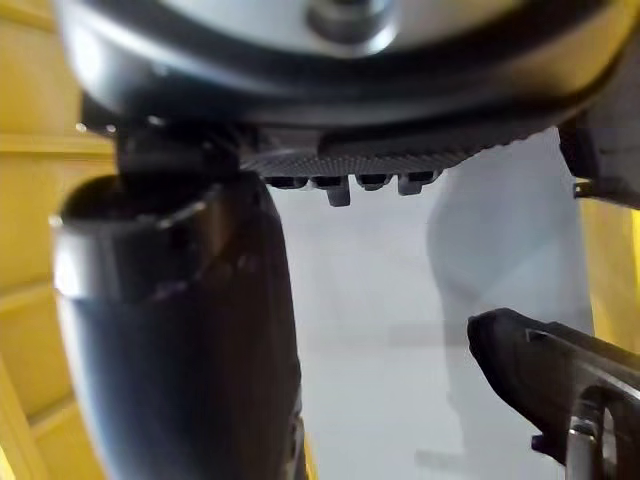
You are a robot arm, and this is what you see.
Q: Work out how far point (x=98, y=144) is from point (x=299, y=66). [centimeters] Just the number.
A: 11.7
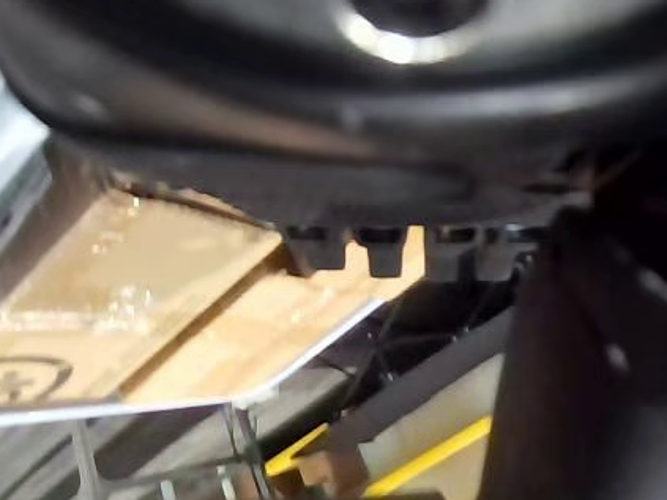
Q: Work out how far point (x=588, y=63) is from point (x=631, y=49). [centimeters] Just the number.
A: 0.4
